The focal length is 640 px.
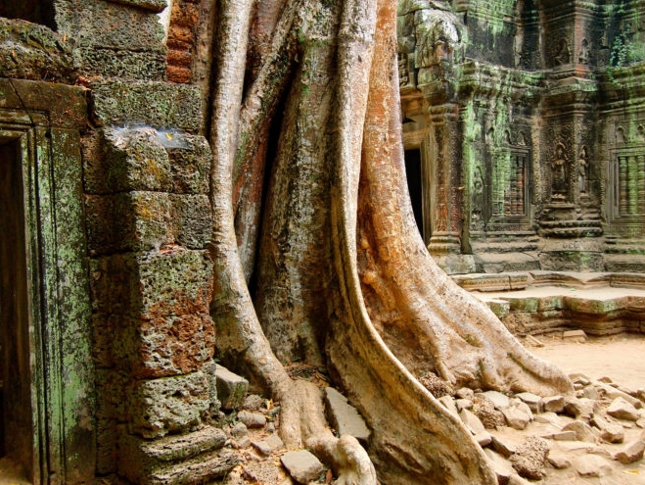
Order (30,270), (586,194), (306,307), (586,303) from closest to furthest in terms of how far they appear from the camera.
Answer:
(30,270), (306,307), (586,303), (586,194)

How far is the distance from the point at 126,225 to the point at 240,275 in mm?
1017

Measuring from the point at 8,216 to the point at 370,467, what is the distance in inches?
65.3

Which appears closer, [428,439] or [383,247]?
[428,439]

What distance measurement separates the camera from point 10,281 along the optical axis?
2.36 meters

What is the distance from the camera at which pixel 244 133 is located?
3.48 m

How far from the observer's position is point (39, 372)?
2209 mm

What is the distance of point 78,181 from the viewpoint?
2.27 metres

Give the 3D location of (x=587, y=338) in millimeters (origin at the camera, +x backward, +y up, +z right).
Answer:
(-6713, -1014, 2806)

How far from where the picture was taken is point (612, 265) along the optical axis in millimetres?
7639

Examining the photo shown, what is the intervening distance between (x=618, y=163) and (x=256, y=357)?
20.7ft

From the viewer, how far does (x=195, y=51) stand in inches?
136

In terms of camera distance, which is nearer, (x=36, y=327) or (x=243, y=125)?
(x=36, y=327)

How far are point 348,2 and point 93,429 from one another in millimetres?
2511

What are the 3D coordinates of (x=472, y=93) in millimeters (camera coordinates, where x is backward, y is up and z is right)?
(-7374, 1726, 1738)

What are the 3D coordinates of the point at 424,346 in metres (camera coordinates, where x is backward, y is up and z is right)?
(-3.72, -0.60, 0.59)

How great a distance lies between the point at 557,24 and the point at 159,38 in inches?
264

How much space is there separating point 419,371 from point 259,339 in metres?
1.07

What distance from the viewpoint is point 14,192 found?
226 centimetres

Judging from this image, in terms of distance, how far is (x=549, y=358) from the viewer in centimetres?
577

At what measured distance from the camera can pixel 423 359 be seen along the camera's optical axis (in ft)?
12.2

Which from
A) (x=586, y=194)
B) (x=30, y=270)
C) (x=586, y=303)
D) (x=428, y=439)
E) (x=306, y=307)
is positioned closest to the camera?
(x=30, y=270)

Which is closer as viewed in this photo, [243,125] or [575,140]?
[243,125]
